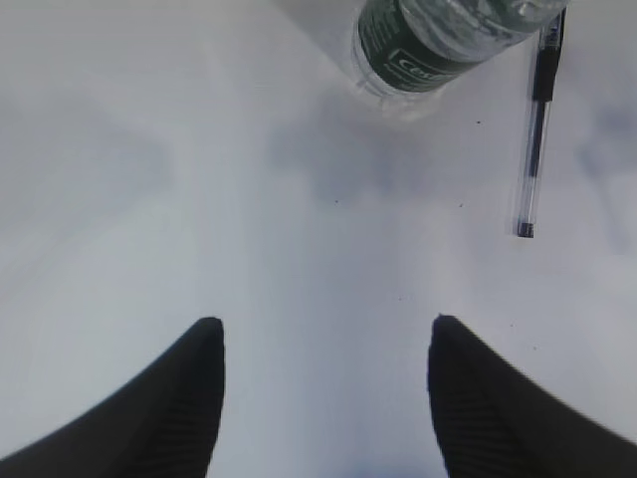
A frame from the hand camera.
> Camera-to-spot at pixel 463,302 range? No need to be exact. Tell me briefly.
About 30 cm.
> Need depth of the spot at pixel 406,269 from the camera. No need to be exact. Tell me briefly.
29 cm.
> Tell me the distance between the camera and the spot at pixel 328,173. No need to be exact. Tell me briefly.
Around 28 cm.
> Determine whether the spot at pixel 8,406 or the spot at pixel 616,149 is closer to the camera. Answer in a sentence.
It looks like the spot at pixel 8,406 is nearer.
